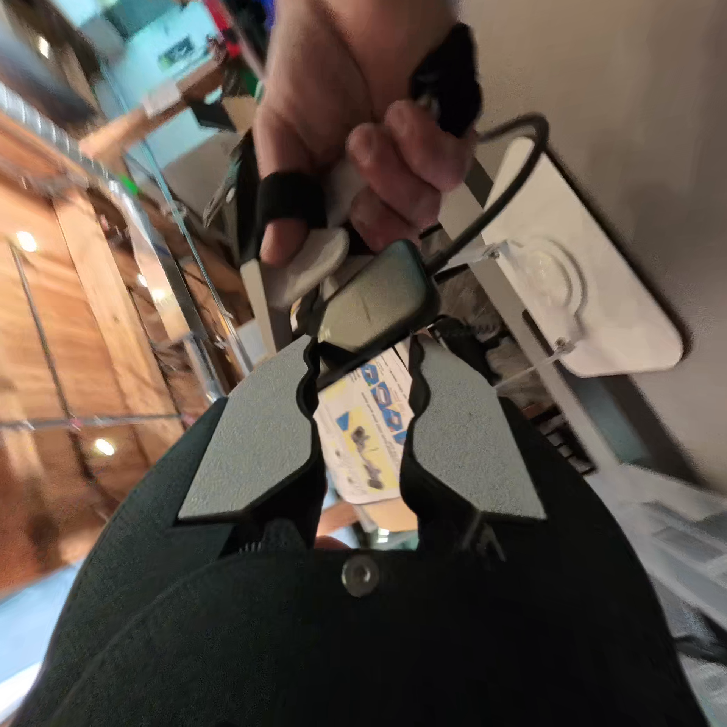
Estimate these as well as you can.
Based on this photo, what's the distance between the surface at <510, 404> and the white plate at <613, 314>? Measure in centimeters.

About 25.4 centimeters apart.

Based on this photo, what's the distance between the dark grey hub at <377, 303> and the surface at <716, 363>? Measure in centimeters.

About 25.2 centimeters apart.

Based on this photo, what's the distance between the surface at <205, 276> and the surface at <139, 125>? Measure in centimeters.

About 199.2 centimeters apart.

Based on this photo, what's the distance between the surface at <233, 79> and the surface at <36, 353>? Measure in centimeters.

About 281.0 centimeters apart.

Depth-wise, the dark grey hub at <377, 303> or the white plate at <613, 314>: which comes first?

The nearer one is the dark grey hub.

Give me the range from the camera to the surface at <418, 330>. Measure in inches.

Roughly 4.4 inches.

